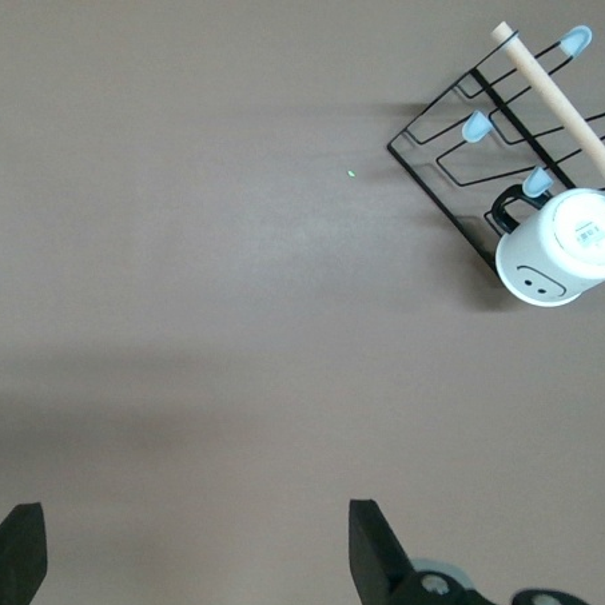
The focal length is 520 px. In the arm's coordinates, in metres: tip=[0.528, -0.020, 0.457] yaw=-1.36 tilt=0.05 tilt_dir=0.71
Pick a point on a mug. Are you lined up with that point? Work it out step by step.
Mug: pixel (580, 239)
Going straight down, the gripper lands at: (228, 344)
Offset right in the picture: about 0.312 m
Offset up in the picture: about 0.107 m
Picture right, in the arm's axes = (cos(yaw), sin(yaw)) = (cos(-1.36), sin(-1.36)) = (0.209, -0.978)
Picture up, in the arm's axes = (-sin(yaw), cos(yaw)) = (0.978, 0.209)
Move = offset right * picture right + offset up * picture up = 0.312 * (0.209, -0.978) + 0.107 * (0.978, 0.209) = (0.170, -0.283) m
Target = tip + move = (0.528, -0.020) + (0.170, -0.283) = (0.698, -0.303) m
Length of the move = sqrt(0.170^2 + (-0.283)^2) = 0.330 m
Lined up (within 0.02 m)? 0.330 >= 0.02, so no
